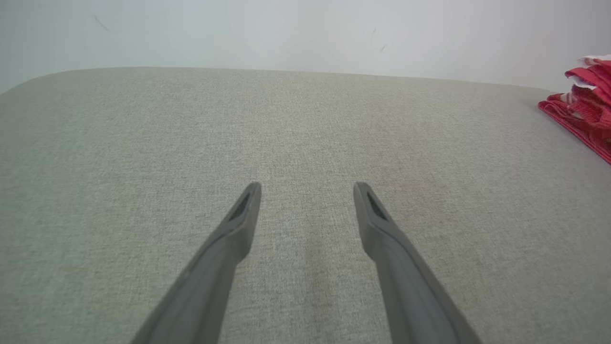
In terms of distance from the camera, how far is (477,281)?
0.481 feet

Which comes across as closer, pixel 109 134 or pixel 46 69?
pixel 109 134

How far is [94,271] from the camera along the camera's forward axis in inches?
4.95

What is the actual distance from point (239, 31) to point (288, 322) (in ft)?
1.624

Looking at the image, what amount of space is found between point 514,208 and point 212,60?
1.748 ft

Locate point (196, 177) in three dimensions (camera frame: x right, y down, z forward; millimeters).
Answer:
(-81, 9, 174)

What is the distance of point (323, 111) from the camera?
0.256 meters

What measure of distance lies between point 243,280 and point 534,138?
358mm

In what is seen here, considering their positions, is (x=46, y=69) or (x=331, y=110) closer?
(x=331, y=110)

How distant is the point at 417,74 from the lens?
587mm

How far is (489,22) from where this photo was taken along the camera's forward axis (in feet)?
1.718

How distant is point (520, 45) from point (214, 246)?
839mm

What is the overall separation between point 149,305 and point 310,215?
103mm

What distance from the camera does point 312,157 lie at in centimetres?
20.0

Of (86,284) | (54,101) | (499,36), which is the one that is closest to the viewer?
(86,284)

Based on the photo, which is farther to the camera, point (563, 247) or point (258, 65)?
point (258, 65)

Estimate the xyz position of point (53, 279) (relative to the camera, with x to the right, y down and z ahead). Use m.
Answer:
(-0.139, 0.063, 0.121)

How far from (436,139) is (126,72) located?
1.301 feet

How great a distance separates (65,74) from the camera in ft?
0.995

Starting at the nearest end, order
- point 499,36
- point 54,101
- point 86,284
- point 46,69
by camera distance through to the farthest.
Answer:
point 86,284 → point 54,101 → point 46,69 → point 499,36

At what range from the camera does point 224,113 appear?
235 millimetres

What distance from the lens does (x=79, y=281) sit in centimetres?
12.2

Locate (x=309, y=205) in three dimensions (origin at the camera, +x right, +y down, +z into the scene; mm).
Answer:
(3, 28, 168)
